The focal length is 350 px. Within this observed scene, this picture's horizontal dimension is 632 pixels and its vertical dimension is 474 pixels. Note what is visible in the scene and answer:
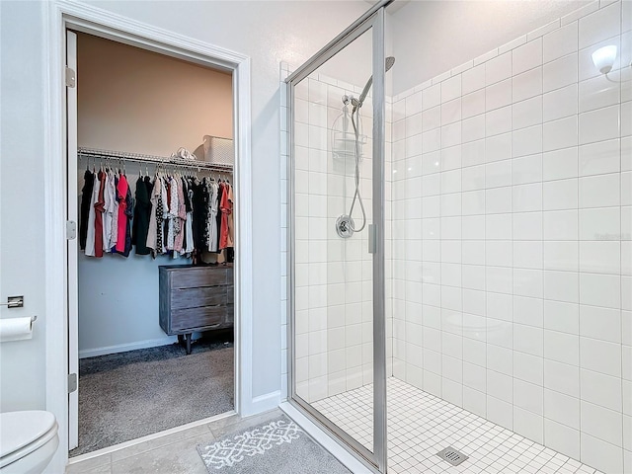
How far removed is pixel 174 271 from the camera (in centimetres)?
311

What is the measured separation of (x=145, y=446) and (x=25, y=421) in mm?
632

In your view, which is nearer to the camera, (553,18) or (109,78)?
(553,18)

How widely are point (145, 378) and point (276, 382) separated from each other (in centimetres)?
115

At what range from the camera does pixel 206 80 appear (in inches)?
145

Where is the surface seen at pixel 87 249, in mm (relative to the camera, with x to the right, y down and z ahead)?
(-1904, 103, 2889)

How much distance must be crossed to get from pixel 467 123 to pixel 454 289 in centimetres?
107

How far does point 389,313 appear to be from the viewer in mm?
2430

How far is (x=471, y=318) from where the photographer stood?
2.20 m

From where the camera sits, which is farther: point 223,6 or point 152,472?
point 223,6

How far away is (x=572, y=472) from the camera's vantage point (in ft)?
5.32

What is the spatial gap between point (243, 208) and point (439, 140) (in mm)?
1405

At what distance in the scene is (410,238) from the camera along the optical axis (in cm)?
260

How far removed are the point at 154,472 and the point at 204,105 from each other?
326cm

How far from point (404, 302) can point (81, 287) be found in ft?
9.16

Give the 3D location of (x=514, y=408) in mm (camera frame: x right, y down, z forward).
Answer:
(1118, 962, 1948)

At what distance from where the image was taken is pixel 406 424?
2072mm

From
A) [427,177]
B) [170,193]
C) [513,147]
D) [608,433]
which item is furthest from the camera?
[170,193]

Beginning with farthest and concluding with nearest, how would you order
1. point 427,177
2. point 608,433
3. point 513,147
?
point 427,177, point 513,147, point 608,433

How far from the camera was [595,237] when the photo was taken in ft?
5.36

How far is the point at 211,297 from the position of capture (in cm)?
330

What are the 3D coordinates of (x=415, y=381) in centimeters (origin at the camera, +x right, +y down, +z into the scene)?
(73, 106, 255)

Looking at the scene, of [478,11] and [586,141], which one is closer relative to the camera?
[586,141]
